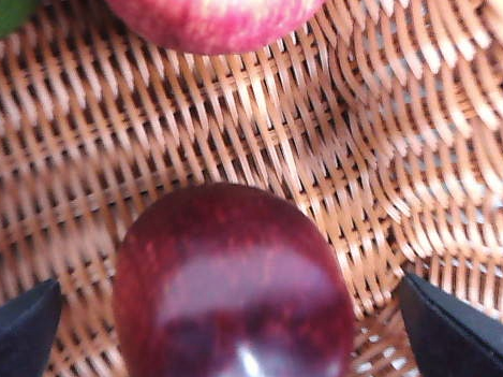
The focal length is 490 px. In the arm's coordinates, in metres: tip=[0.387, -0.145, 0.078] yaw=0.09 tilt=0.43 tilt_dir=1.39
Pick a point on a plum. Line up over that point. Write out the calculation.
Plum: pixel (235, 306)
Going straight down, the gripper lands at: (236, 289)
Offset right in the picture ~ -0.002 m
Offset up in the picture ~ -0.001 m
Picture right, in the arm's axes = (cos(yaw), sin(yaw)) = (cos(0.09), sin(0.09)) = (0.996, 0.090)
Picture up, in the arm's axes = (-sin(yaw), cos(yaw)) = (-0.090, 0.996)
Move = offset right * picture right + offset up * picture up = -0.002 * (0.996, 0.090) + (-0.001) * (-0.090, 0.996) = (-0.002, -0.001) m
Target = tip + move = (0.387, -0.145) + (-0.002, -0.001) = (0.385, -0.146) m
Length of the move = sqrt((-0.002)**2 + (-0.001)**2) = 0.002 m
Already lined up (within 0.02 m)? 0.002 < 0.02, so yes
